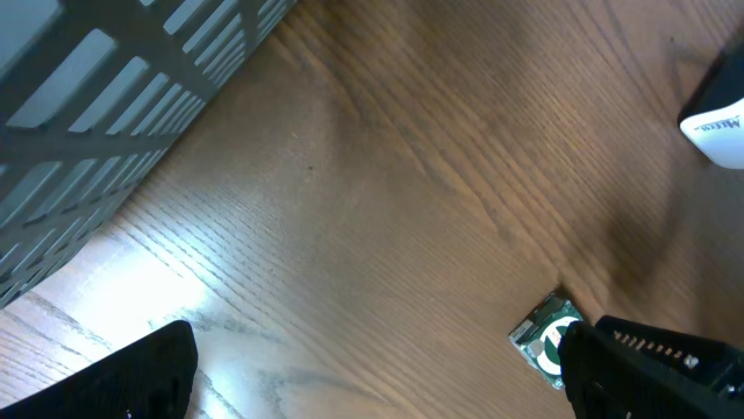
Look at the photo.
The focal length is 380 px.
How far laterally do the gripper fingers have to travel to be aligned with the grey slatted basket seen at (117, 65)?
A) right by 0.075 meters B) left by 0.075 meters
B
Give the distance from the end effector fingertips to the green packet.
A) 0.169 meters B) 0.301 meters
B
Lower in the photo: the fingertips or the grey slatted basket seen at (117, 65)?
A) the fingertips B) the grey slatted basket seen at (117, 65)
A
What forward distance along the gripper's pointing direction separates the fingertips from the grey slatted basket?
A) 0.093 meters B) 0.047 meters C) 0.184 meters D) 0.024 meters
B
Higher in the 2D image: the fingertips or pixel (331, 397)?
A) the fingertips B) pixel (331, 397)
A
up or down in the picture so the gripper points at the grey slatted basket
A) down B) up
B
